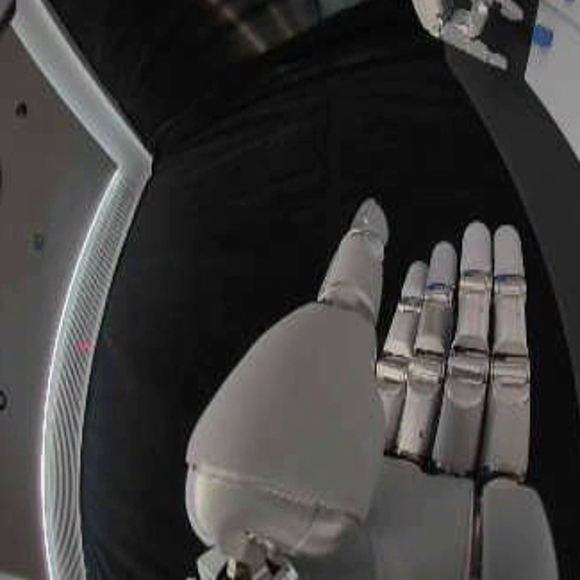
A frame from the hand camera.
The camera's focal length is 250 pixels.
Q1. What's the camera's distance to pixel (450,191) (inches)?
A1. Its depth is about 24.6 inches.

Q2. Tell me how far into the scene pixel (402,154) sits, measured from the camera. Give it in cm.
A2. Its depth is about 77.2 centimetres.

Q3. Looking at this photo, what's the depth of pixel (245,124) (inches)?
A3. It's about 51.1 inches away.

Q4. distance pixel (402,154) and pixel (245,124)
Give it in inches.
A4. Best guess: 36.2 inches.

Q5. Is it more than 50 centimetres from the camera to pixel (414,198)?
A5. yes

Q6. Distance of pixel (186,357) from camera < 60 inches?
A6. yes

